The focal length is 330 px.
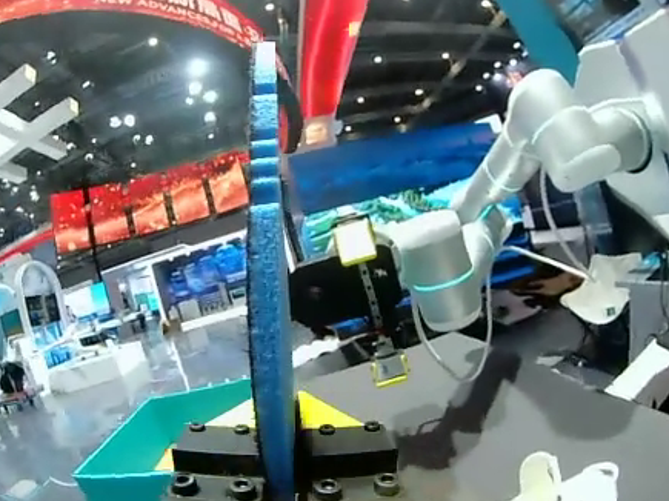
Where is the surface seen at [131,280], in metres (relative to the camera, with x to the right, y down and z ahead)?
(-4.441, 0.604, 6.151)

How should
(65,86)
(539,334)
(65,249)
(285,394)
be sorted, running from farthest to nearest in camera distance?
(65,249)
(65,86)
(539,334)
(285,394)

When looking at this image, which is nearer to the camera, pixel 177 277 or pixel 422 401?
pixel 422 401

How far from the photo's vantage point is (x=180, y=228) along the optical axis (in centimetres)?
661.1

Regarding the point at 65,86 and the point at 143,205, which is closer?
the point at 65,86

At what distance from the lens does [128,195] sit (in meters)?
6.468

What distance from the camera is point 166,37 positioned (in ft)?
12.202

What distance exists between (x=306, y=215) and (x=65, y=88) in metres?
5.194

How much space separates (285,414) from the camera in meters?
0.071

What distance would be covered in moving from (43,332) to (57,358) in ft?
2.215

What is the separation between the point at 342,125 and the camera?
750.1cm

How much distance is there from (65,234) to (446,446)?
8463 mm

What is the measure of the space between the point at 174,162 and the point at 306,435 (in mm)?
8086

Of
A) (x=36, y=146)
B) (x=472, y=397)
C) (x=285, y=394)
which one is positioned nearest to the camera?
(x=285, y=394)

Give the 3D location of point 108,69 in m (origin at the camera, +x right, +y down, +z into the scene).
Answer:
(-3.568, -3.101, 3.777)

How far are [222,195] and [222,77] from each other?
2.750m

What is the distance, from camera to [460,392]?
2.055 ft

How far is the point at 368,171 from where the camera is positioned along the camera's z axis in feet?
7.796

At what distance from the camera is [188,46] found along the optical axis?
13.411 ft

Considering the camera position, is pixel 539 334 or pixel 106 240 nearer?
pixel 539 334

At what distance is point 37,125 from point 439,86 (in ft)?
28.159

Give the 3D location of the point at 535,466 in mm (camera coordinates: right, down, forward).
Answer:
(169, 166, 180)

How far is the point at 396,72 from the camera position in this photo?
6.350 metres
